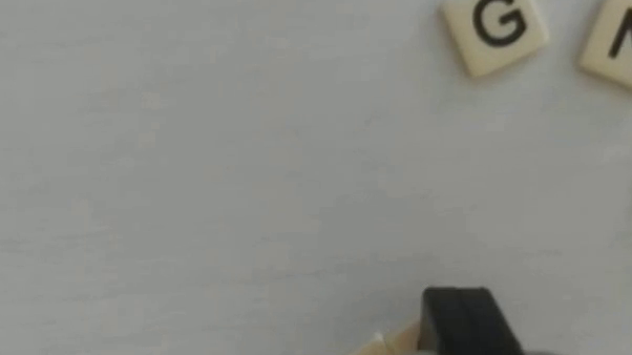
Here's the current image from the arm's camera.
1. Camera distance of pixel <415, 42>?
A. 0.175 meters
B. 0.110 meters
A
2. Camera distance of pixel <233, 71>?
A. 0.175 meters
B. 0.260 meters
A
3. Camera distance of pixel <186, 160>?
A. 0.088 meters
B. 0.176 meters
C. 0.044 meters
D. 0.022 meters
B
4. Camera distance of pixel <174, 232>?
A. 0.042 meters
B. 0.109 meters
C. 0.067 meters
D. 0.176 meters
D
